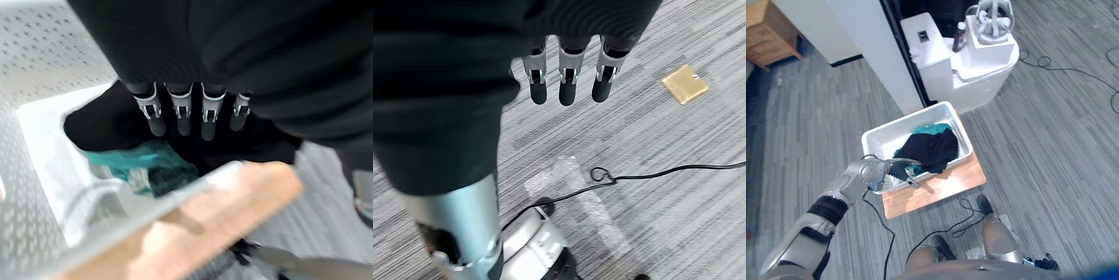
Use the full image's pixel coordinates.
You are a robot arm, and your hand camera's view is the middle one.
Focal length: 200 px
Operator: How far is point (686, 15) from the grey streaked floor at (690, 200) (centimeters)?
Robot: 74.8cm
Operator: how far away is point (688, 175) from the camera in this shot
Measure in centimeters.
Robot: 67.7cm
Operator: Next: point (544, 140) or point (609, 83), which is closer to the camera?
Robot: point (609, 83)
